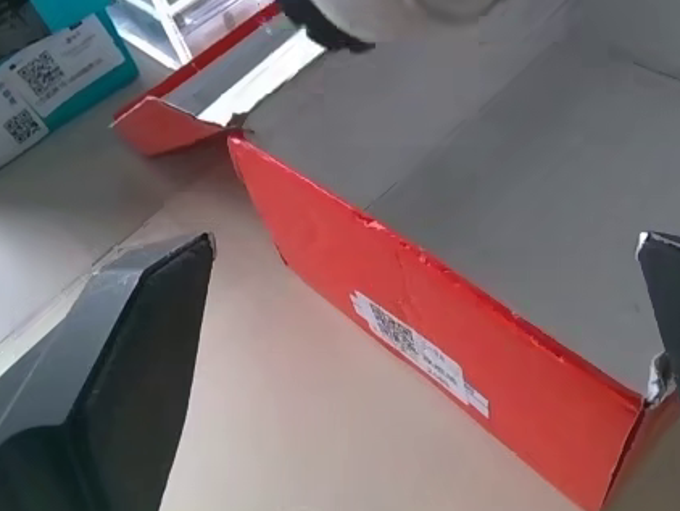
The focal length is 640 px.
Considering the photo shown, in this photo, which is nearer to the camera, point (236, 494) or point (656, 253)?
point (656, 253)

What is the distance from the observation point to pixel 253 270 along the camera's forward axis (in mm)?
295

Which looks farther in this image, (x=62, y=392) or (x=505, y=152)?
(x=505, y=152)

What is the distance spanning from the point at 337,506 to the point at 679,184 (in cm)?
19.4

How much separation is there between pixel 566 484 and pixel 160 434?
6.45 inches

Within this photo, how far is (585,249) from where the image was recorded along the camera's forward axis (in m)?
0.260

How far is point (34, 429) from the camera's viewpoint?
0.064 m

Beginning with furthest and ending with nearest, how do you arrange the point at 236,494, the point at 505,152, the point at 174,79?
1. the point at 174,79
2. the point at 505,152
3. the point at 236,494

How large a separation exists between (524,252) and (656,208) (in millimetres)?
60

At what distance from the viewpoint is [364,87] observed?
0.254m

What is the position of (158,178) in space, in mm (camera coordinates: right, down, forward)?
(-96, -42, 345)

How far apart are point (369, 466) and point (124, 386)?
17.7 centimetres

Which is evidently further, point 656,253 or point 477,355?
point 477,355

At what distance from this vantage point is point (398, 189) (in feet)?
0.980

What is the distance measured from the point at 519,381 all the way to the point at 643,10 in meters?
0.209

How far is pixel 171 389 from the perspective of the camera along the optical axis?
0.086m

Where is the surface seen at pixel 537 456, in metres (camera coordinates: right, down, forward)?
(0.065, 0.066, 0.209)

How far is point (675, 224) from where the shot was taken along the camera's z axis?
25.6 cm

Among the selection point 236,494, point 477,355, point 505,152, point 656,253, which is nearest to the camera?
point 656,253

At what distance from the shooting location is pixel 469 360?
19.6 cm

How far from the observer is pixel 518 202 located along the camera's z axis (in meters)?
0.280

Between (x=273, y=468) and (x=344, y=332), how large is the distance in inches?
2.33

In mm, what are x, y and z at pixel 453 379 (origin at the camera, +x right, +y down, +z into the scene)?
(39, 42, 221)
